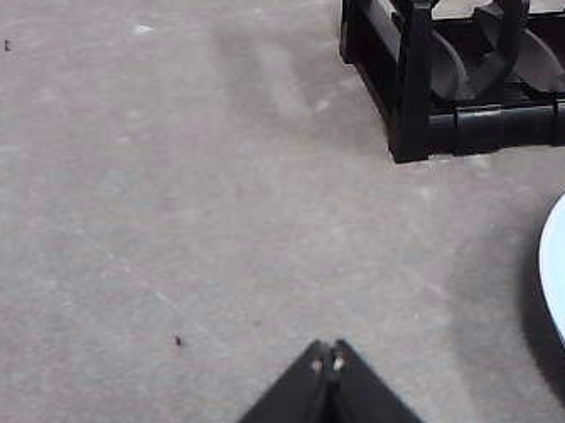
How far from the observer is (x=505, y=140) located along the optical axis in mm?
361

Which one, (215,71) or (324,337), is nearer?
(324,337)

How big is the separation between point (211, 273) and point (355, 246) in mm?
58

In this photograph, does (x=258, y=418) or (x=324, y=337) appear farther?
(x=324, y=337)

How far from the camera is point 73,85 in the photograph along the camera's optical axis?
409 mm

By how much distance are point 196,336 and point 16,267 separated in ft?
0.26

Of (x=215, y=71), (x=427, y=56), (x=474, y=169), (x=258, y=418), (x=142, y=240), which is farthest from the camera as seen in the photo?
(x=215, y=71)

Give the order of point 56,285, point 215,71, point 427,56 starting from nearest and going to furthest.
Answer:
point 56,285 < point 427,56 < point 215,71

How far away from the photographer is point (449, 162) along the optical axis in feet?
1.16

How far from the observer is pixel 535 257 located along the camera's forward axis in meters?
0.30

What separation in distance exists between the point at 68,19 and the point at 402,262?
0.28m

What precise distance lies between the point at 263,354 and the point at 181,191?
10.1 cm

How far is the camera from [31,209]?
1.062 feet

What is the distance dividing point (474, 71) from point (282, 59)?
0.12 m

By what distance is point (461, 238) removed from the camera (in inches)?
12.22

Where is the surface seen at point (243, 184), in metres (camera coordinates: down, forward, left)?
(-0.012, 0.340, 0.017)

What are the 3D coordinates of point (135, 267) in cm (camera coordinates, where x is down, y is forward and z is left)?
(2.1, 29.5, 5.6)

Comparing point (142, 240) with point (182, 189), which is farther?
point (182, 189)

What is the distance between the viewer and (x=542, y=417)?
0.787ft

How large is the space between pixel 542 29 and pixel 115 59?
24.4cm

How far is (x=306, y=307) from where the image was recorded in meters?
0.28

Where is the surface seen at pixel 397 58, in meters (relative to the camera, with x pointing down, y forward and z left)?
(-0.070, 0.348, -0.052)

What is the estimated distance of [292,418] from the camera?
3.94 inches
